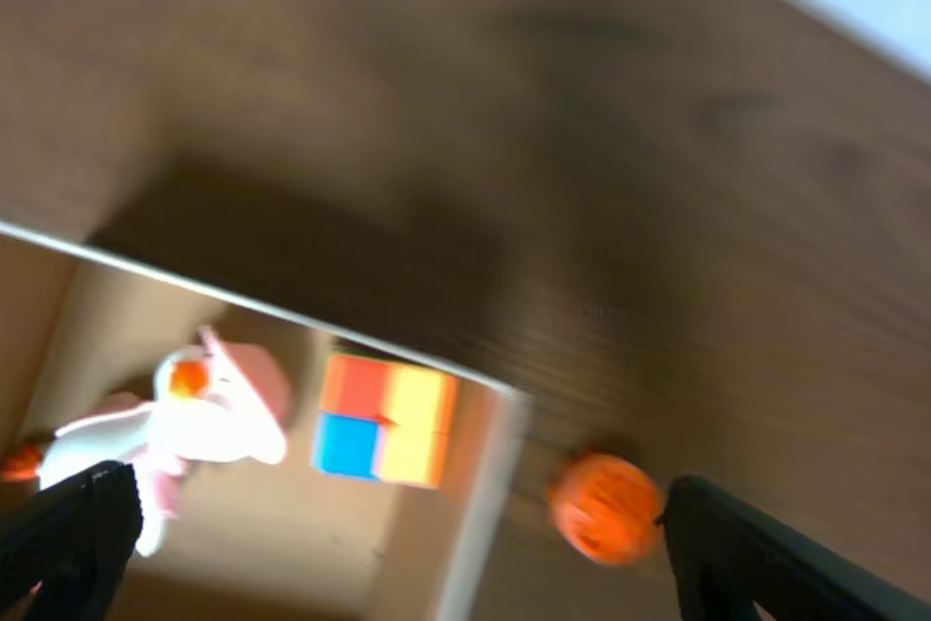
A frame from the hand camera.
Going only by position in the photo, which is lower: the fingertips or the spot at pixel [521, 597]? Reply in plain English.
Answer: The spot at pixel [521, 597] is lower in the photo.
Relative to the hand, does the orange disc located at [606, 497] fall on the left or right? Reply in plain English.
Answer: Right, no doubt.
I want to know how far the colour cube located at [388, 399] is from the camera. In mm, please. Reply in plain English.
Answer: Roughly 235 millimetres from the viewpoint.
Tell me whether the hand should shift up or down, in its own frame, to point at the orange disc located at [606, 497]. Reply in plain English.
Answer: The gripper should go down.
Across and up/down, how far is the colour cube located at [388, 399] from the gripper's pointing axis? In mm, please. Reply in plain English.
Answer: The gripper should go 4 millimetres to the left and 61 millimetres down.
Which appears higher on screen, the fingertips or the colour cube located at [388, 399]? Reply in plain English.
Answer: In the image, the colour cube located at [388, 399] appears higher than the fingertips.
